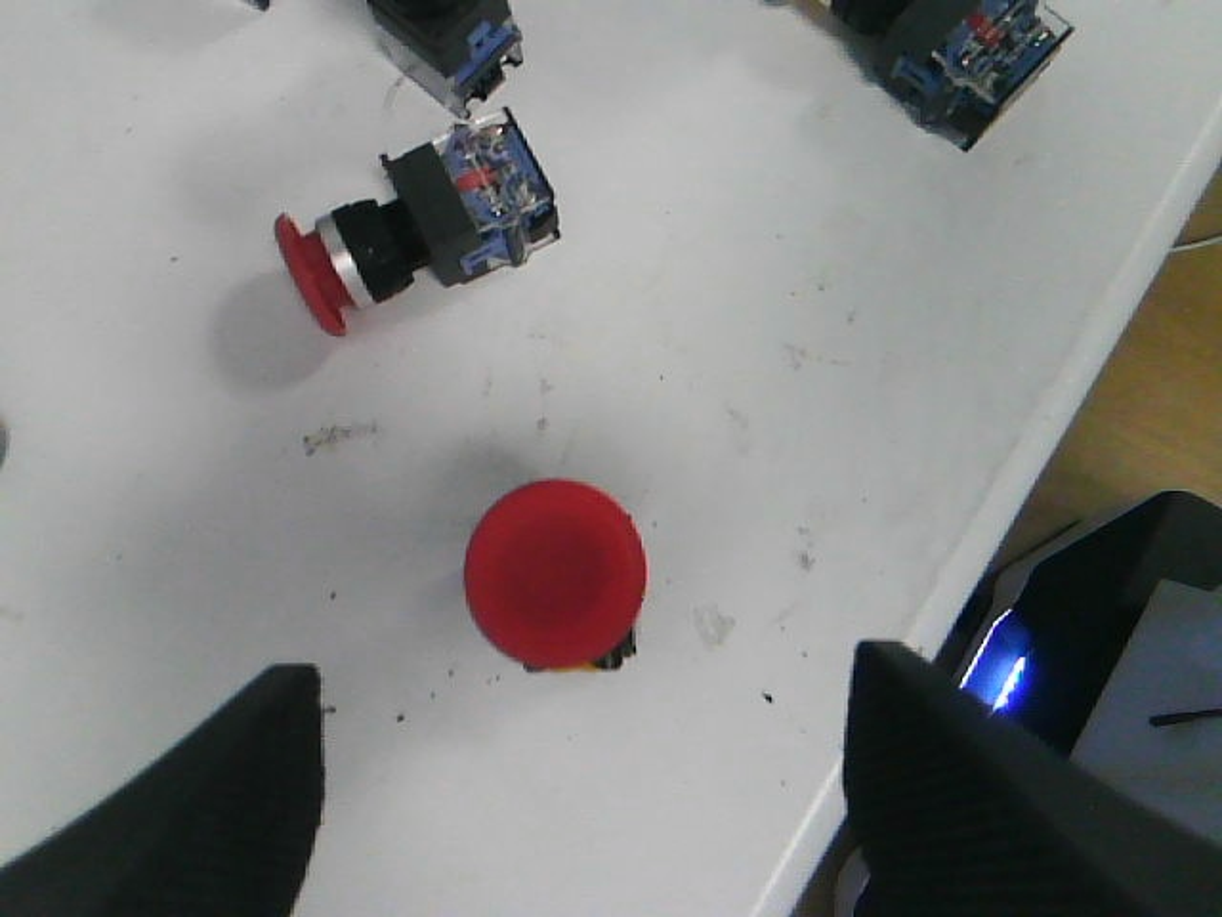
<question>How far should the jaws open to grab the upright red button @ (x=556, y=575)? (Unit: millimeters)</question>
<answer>37 millimeters.</answer>
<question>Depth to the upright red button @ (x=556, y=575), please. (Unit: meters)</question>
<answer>0.192 meters.</answer>
